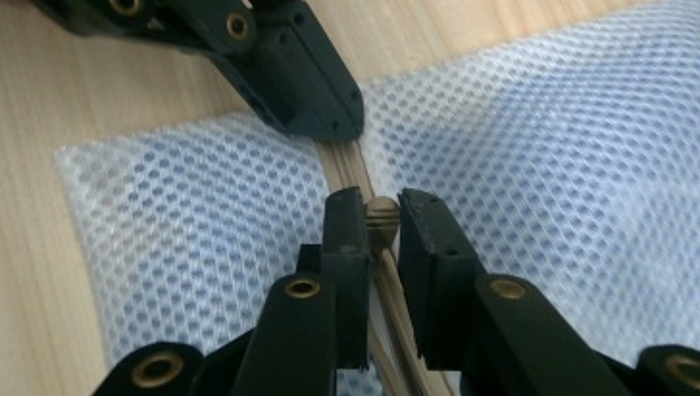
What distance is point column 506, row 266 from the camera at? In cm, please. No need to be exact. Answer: 13 cm
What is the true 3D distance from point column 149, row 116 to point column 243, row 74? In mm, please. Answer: 49 mm
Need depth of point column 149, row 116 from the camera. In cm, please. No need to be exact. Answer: 13 cm
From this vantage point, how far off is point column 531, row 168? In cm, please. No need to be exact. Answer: 14 cm
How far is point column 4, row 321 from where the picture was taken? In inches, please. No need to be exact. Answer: 5 in
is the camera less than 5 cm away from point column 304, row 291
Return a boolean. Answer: False
